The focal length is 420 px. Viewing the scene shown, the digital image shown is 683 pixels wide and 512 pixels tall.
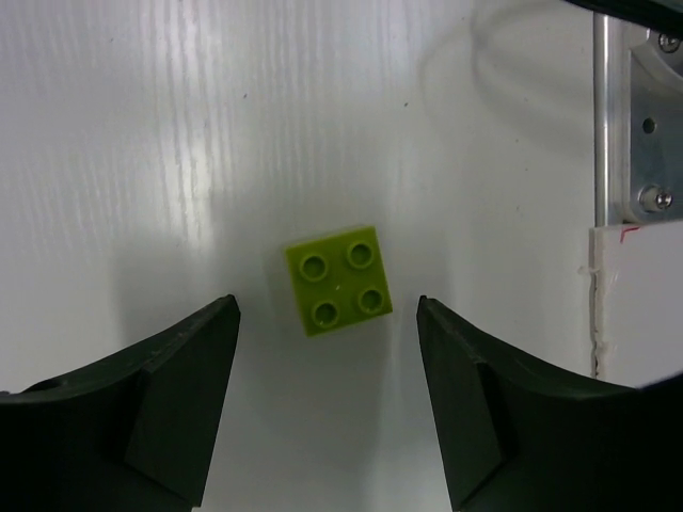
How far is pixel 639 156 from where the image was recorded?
171 millimetres

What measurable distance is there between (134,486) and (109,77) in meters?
0.123

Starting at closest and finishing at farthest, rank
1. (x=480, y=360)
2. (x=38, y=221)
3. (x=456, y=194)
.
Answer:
(x=480, y=360) < (x=38, y=221) < (x=456, y=194)

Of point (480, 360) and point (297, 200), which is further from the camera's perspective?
point (297, 200)

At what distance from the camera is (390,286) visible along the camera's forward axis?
6.46 inches

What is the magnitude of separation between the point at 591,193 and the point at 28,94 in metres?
0.214

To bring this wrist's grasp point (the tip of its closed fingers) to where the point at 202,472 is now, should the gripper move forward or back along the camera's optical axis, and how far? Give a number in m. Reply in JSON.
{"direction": "back", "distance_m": 0.035}

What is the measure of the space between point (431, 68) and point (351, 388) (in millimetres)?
128

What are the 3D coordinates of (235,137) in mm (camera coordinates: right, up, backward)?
(-39, 42, -146)

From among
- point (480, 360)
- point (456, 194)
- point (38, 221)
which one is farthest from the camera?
point (456, 194)

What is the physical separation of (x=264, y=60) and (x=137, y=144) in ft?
0.171

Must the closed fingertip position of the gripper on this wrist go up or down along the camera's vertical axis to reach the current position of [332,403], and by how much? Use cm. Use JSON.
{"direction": "down", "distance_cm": 3.9}

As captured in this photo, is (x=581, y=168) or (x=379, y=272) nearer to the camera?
(x=379, y=272)

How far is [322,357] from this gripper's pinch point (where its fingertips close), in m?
0.024

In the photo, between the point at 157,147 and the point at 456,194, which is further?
the point at 456,194

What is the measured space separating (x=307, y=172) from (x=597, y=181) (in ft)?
0.411

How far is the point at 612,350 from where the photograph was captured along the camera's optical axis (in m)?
0.184

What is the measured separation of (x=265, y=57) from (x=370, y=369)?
0.402 ft

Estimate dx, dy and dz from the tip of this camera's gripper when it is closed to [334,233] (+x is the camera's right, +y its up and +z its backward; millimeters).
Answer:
(3, 27, -8)

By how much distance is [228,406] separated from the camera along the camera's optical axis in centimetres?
15.6

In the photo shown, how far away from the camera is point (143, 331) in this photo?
0.146 metres

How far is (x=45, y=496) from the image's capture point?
60mm

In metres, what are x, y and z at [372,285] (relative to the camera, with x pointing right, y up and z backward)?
(0.009, -0.010, -0.142)

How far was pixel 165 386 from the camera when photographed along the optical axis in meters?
0.092

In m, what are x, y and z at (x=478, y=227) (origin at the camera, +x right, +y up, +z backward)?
(0.054, 0.012, -0.170)

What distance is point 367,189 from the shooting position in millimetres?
158

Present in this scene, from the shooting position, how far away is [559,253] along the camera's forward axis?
7.06 inches
